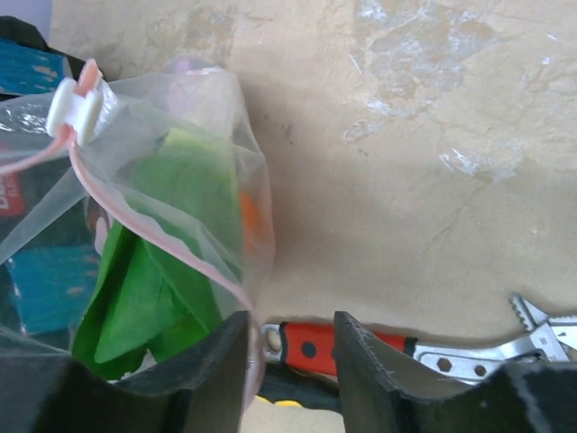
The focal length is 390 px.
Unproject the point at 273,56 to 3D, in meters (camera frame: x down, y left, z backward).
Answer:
(-0.137, 0.013, -0.337)

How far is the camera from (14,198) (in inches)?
12.50

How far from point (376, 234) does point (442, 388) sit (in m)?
0.210

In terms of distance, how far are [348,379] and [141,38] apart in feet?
1.524

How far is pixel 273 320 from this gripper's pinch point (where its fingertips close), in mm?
190

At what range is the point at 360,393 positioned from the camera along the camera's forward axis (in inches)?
3.45

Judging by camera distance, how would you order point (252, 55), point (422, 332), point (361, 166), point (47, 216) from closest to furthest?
point (422, 332) → point (361, 166) → point (47, 216) → point (252, 55)

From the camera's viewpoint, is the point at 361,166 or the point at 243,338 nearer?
the point at 243,338

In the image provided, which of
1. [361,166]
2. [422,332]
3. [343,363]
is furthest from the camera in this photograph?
[361,166]

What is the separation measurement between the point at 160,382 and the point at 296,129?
0.879ft

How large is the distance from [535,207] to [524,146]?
1.43 inches

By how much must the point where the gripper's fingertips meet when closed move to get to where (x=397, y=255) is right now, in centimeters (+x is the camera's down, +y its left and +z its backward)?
(-1.1, -7.5, -12.2)

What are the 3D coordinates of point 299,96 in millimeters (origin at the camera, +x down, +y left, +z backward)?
(-98, -9, -319)

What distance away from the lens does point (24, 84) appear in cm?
36.4

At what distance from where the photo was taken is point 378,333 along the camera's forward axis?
26.8 cm

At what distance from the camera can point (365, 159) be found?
284 mm

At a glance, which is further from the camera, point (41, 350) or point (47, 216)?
point (47, 216)

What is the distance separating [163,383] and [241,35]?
34.8 cm

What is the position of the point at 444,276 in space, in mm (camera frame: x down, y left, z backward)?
(39, -100, -249)

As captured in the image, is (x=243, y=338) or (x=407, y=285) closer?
(x=243, y=338)

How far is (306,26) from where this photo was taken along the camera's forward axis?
31.7 cm

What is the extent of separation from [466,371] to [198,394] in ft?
0.698

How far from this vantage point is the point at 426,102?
0.849ft

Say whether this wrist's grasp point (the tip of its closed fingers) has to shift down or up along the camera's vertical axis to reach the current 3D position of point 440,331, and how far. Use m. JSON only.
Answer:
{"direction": "down", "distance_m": 0.036}

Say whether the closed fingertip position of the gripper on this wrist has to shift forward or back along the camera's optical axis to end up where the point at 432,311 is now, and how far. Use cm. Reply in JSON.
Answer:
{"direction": "forward", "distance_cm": 10.7}

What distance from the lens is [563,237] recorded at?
0.212m

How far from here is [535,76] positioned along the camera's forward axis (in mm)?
223
